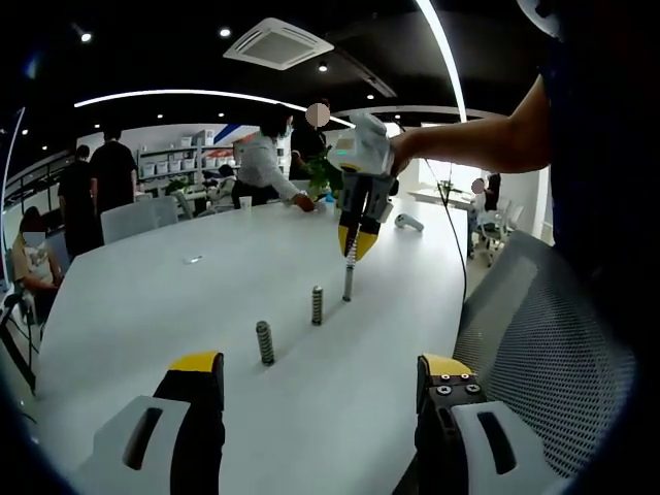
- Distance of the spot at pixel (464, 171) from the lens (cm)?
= 257
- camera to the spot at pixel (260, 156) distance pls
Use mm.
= 1214
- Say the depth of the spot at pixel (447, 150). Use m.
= 0.27
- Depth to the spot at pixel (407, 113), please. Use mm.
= 4179
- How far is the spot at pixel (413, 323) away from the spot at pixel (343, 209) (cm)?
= 20
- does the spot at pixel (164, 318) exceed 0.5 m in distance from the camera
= no
